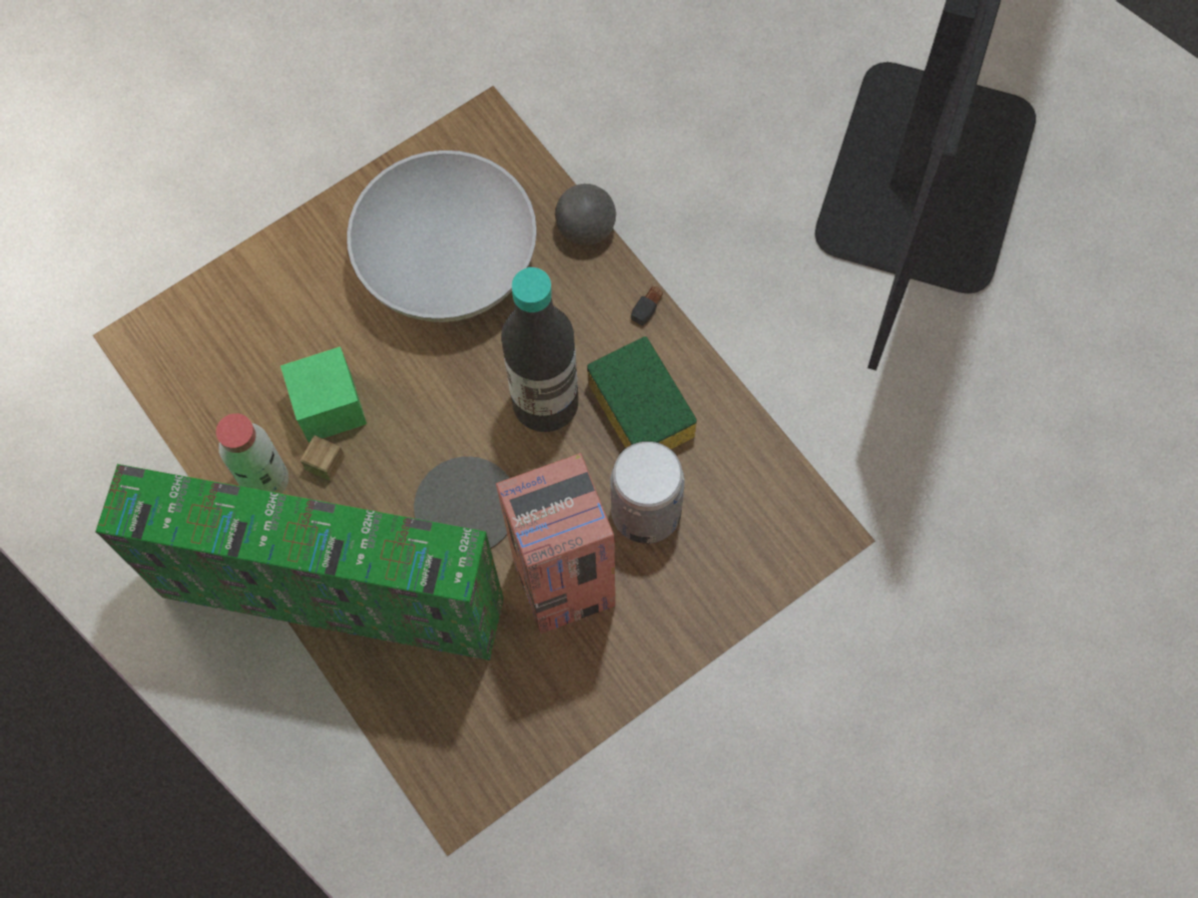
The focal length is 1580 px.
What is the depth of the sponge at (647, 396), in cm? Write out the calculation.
Physical size ≈ 6.6 cm
Edges: (609, 418), (674, 381)
Apparent size = √((674 - 609)² + (418 - 381)²) = 75 px
Distance from the camera = focal length × physical size / apparent size = 1580 × 6.6 / 75 = 139.0 cm
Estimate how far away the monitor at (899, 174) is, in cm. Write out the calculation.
Physical size ≈ 16.8 cm
Edges: (838, 157), (1012, 206)
Apparent size = √((1012 - 838)² + (206 - 157)²) = 181 px
Distance from the camera = focal length × physical size / apparent size = 1580 × 16.8 / 181 = 146.7 cm
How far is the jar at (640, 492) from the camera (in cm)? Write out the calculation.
Physical size ≈ 5.9 cm
Edges: (611, 492), (683, 492)
Apparent size = 683 - 611 = 72 px
Distance from the camera = focal length × physical size / apparent size = 1580 × 5.9 / 72 = 129.5 cm
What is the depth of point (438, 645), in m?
1.32
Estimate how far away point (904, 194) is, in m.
1.48
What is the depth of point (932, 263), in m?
1.46
